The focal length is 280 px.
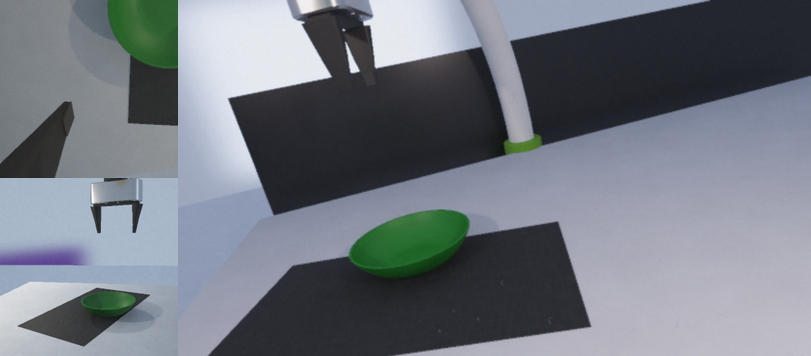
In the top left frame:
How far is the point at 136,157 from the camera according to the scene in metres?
0.485

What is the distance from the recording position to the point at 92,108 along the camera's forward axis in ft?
1.469

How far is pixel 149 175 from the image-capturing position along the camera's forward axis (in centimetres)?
157.2

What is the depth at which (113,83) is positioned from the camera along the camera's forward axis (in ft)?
1.369

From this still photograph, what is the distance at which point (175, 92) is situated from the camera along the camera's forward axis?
0.403 meters
